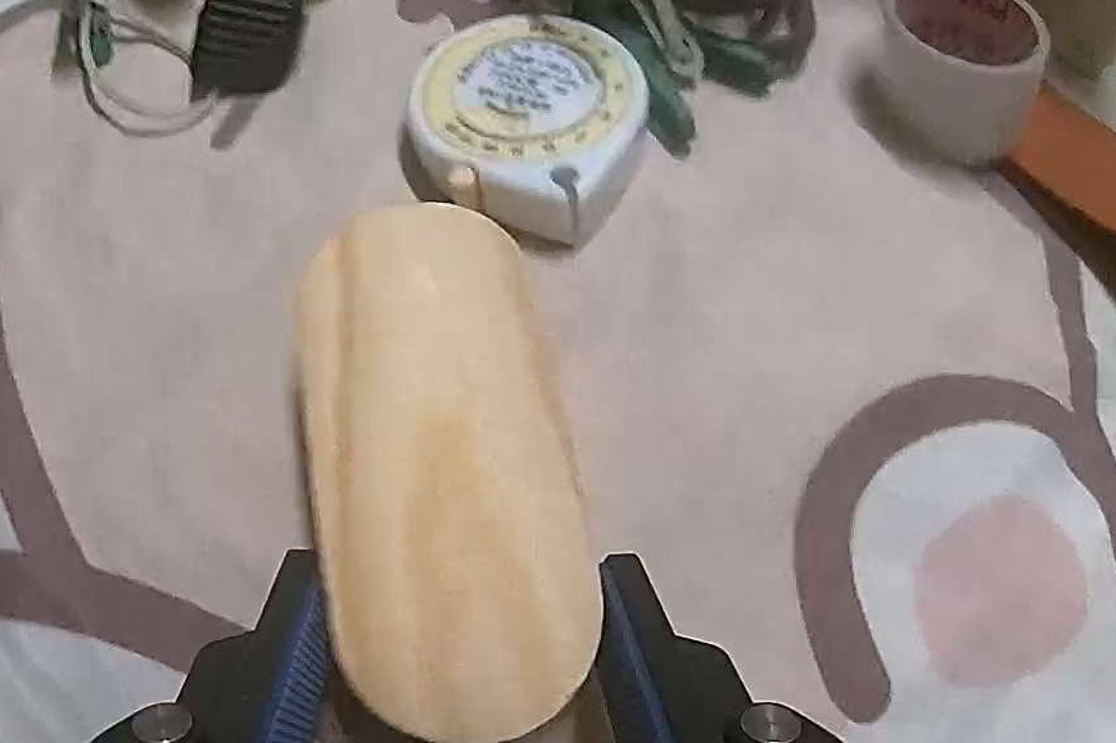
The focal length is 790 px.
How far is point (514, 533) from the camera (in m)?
0.105
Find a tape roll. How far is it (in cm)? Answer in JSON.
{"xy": [953, 60], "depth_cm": 14.0}
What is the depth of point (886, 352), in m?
0.145
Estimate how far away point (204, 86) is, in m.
0.175
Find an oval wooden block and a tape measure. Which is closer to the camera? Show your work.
Oval wooden block: pixel (460, 576), depth: about 10.4 cm
Tape measure: pixel (524, 113), depth: about 15.3 cm
Compare the depths: 10.4 < 15.3
Answer: oval wooden block
